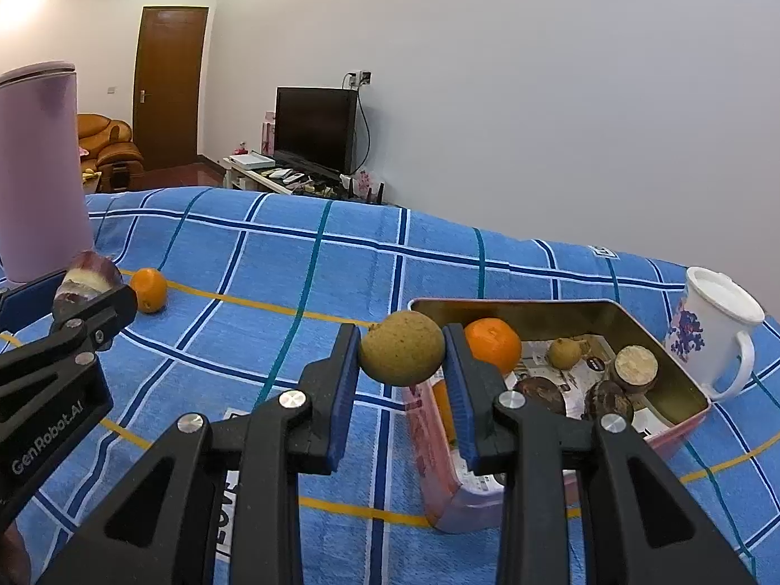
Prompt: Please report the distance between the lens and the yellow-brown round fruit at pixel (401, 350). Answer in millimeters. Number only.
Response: 103

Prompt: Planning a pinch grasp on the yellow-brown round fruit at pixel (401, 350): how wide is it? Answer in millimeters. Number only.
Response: 27

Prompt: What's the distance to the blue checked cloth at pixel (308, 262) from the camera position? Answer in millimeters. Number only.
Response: 309

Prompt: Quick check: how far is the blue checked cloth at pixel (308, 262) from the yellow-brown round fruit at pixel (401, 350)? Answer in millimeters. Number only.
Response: 223

